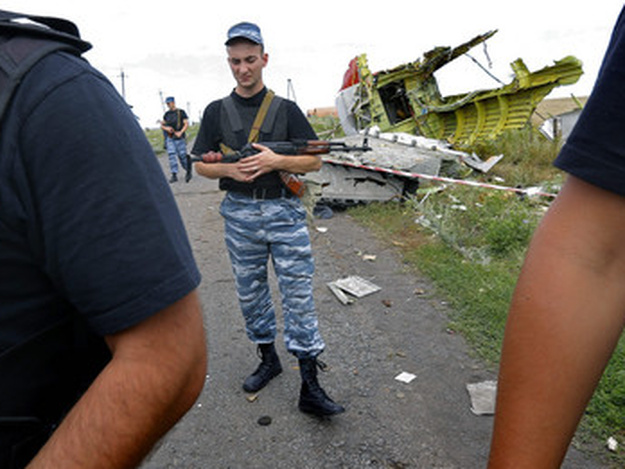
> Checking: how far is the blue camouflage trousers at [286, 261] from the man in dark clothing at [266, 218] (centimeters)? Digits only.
21
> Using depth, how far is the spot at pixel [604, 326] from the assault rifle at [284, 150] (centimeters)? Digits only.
187
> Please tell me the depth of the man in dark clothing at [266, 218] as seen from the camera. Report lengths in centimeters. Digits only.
264
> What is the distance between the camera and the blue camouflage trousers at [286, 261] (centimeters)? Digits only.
263
